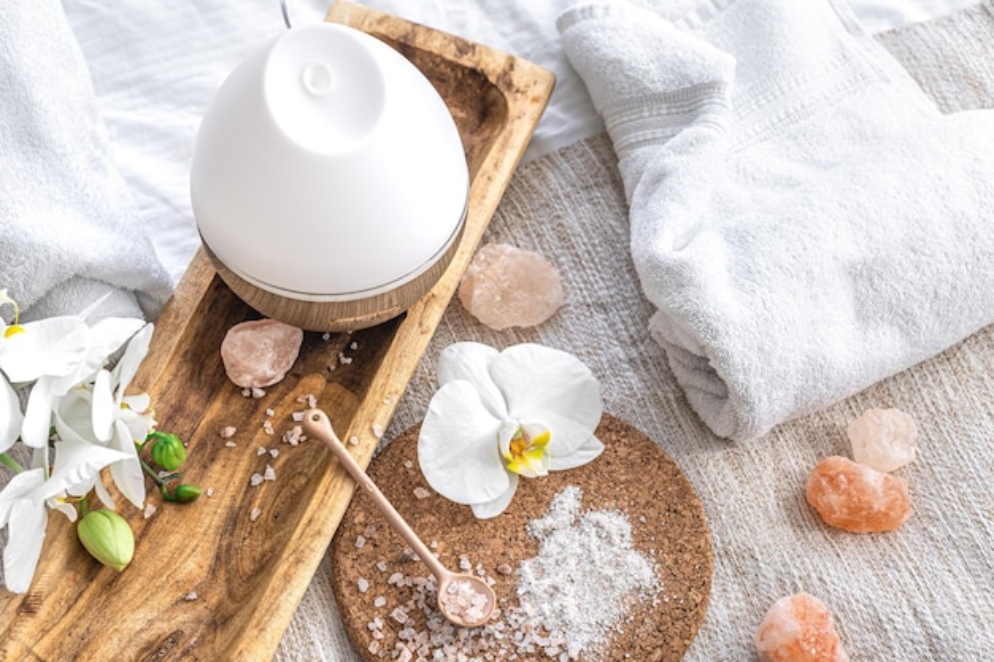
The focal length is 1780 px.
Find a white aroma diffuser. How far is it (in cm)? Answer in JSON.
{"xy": [327, 180], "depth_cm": 75.8}
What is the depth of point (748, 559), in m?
0.86
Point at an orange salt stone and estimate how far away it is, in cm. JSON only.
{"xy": [858, 496], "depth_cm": 85.5}
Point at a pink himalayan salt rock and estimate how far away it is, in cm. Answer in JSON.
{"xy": [510, 288], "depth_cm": 90.4}
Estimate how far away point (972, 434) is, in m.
0.89
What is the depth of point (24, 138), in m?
0.82
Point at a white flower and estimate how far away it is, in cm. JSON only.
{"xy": [505, 421], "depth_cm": 85.3}
